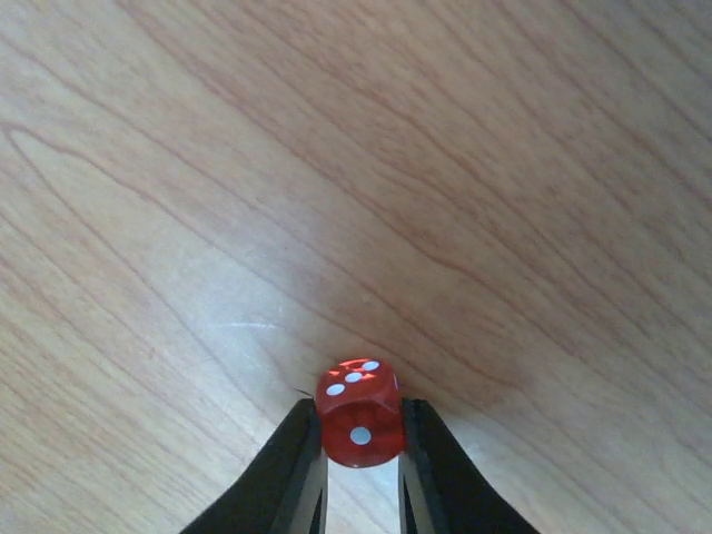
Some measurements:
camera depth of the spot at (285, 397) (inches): 4
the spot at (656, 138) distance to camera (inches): 3
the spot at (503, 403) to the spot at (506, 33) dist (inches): 3
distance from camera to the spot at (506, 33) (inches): 3
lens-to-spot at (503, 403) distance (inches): 4
